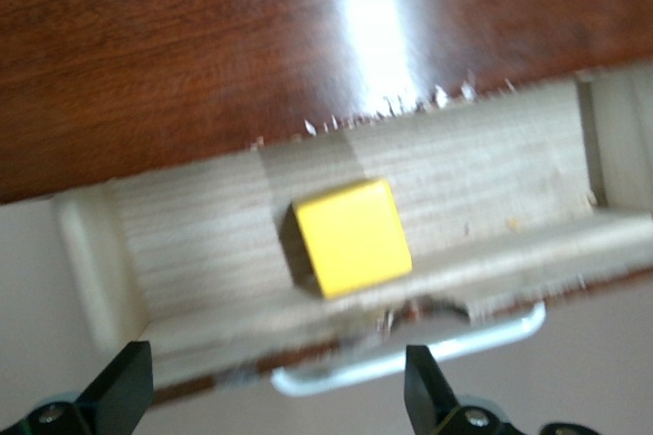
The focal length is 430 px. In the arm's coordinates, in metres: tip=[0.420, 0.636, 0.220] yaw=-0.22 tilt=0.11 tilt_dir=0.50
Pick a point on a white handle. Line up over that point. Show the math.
White handle: at (287, 380)
Going straight down, the gripper lands at: (279, 294)
Offset right in the picture ≈ 0.004 m
Offset up in the picture ≈ -0.050 m
Picture right, in the arm's axes = (cos(yaw), sin(yaw)) = (cos(-0.22), sin(-0.22)) = (0.976, -0.218)
Picture up, in the arm's axes = (-sin(yaw), cos(yaw)) = (0.218, 0.976)
Move = offset right * picture right + offset up * picture up = 0.004 * (0.976, -0.218) + (-0.050) * (0.218, 0.976) = (-0.007, -0.050) m
Goal = tip + move = (0.420, 0.636) + (-0.007, -0.050) = (0.413, 0.586) m
Length of the move = sqrt((-0.007)^2 + (-0.050)^2) = 0.050 m
Lined up before moving (within 0.02 m)? 0.050 >= 0.02, so no
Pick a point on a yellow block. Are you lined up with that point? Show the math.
Yellow block: at (351, 229)
Going straight down, the gripper lands at: (279, 294)
Offset right in the picture ≈ 0.037 m
Offset up in the picture ≈ 0.041 m
Picture right, in the arm's axes = (cos(yaw), sin(yaw)) = (cos(-0.22), sin(-0.22)) = (0.976, -0.218)
Picture up, in the arm's axes = (-sin(yaw), cos(yaw)) = (0.218, 0.976)
Move = offset right * picture right + offset up * picture up = 0.037 * (0.976, -0.218) + 0.041 * (0.218, 0.976) = (0.045, 0.032) m
Goal = tip + move = (0.420, 0.636) + (0.045, 0.032) = (0.465, 0.668) m
Length of the move = sqrt(0.045^2 + 0.032^2) = 0.055 m
Lined up (within 0.02 m)? 0.055 >= 0.02, so no
